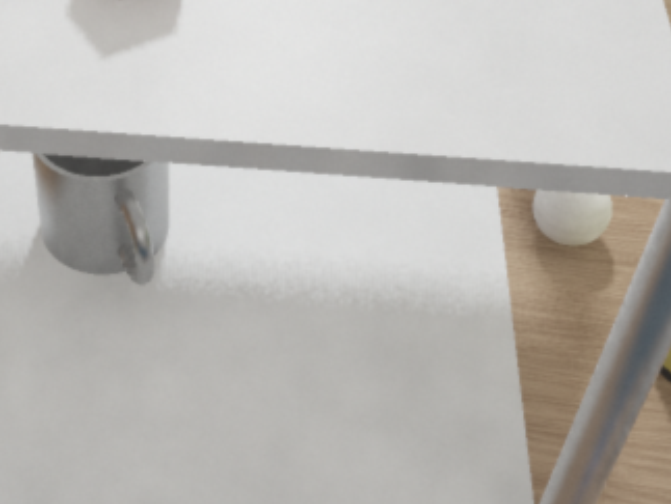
Can you tell if the spot at (44,488) is closer to the camera than the spot at (3,200)? Return JSON.
=> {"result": true}
Is the spot at (32,446) at a shallower depth than the spot at (466,156)? Return JSON.
=> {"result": false}
If I'm looking through this camera, how far away is the spot at (366,405) (cm)? Return JSON.
=> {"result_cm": 64.8}
Is the spot at (202,7) more remote from the camera than the spot at (451,386)? Return JSON.
=> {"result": false}
